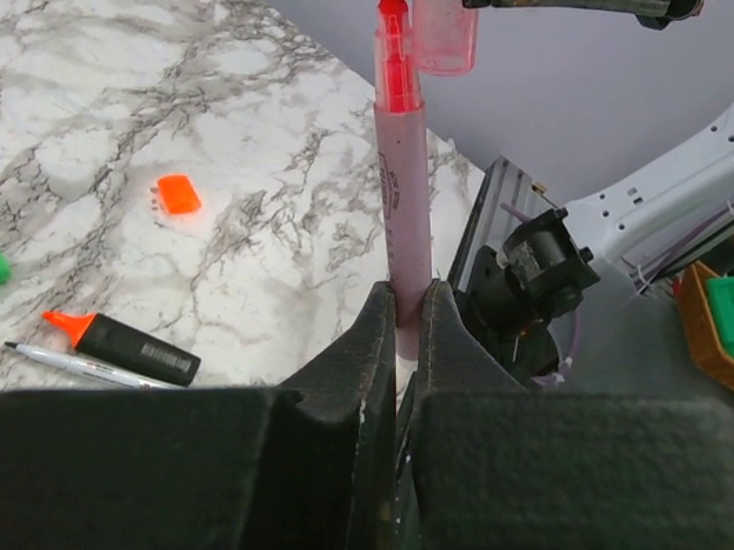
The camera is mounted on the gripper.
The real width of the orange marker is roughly 2.6 centimetres.
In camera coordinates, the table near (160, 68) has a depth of 53.9 centimetres.
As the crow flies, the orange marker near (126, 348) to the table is 31.4 centimetres.
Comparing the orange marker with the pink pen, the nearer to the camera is the pink pen.
